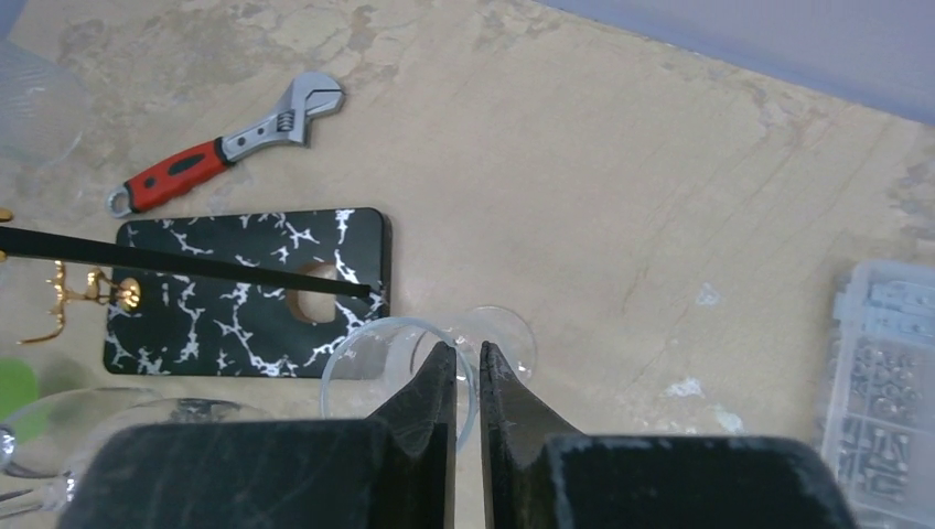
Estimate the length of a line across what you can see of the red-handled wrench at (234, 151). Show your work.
Real size ≈ 22.6 cm
Endpoints: (137, 212), (339, 88)
Apparent size = √((339 − 137)² + (212 − 88)²) = 237 px
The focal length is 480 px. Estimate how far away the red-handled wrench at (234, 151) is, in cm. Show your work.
Depth = focal length × real size ÷ apparent size = 480 × 22.6 ÷ 237 = 45.8 cm
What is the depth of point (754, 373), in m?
0.343
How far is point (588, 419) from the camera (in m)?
0.360
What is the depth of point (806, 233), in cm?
35.1
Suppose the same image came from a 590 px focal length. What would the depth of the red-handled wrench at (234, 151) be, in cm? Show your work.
Depth = focal length × real size ÷ apparent size = 590 × 22.6 ÷ 237 = 56.3 cm
